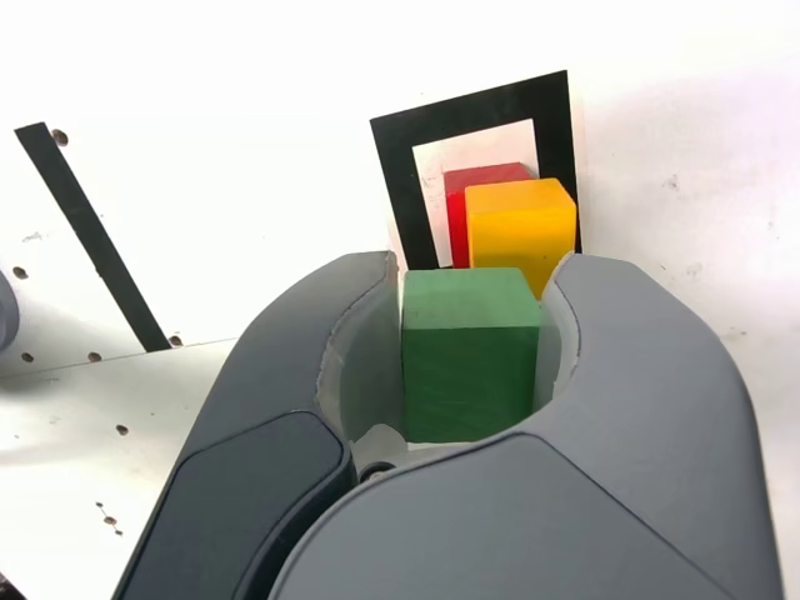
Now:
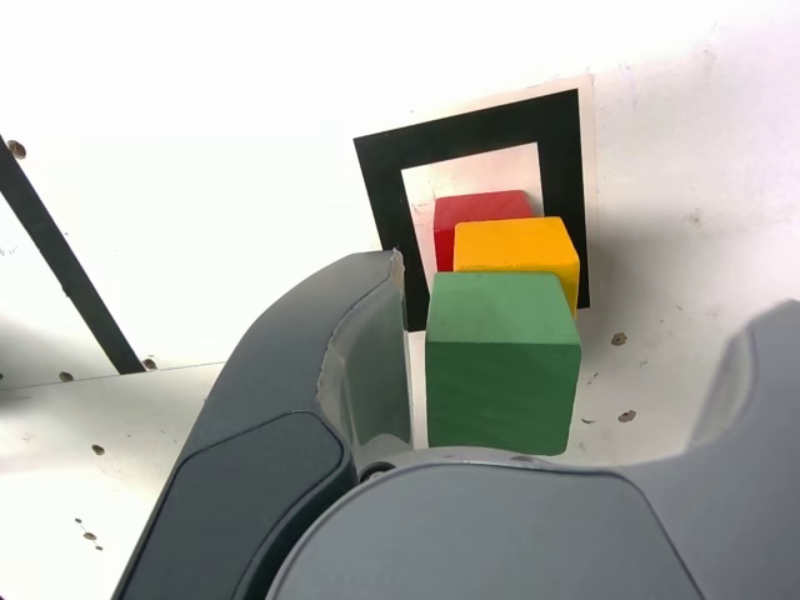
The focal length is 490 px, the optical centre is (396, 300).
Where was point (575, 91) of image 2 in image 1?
[564, 72]
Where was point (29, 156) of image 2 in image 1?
[70, 144]
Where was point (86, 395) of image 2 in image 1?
[113, 375]
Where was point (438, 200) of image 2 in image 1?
[445, 174]
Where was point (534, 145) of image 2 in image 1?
[530, 121]
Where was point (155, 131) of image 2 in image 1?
[189, 117]
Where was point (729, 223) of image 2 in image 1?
[703, 187]
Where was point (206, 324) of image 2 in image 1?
[231, 299]
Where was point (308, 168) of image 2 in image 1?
[328, 147]
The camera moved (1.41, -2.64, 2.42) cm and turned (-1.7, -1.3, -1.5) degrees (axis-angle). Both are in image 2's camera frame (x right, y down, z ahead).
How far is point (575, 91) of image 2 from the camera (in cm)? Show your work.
Same point in image 1: (564, 72)
Lens distortion: small
Without the rotation = (564, 72) rotated by (1.7, 1.3, 1.5) degrees = (585, 57)
Parallax in y = 57 − 91 = -34 px
Pixels from centre = 57 − 300 = -243 px
Depth = (focal length × move down − pixels from centre × move ahead) / parallax = (490 × (-2.64) − (-243) × 2.42) / (-34) = (-1293.6 − (-588.06)) / (-34) = -705.54 / (-34) = 20.8 cm
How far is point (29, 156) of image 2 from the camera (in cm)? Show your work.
Same point in image 1: (70, 144)
Lens distortion: small
Without the rotation = (70, 144) rotated by (1.7, 1.3, 1.5) degrees = (87, 122)
Parallax in x = 87 − 29 = 58 px
Pixels from centre = 87 − 396 = -309 px
Depth = (focal length × move right − pixels from centre × move ahead) / parallax = (490 × 1.41 − (-309) × 2.42) / 58 = (690.9 − (-747.78)) / 58 = 1438.68 / 58 = 24.8 cm
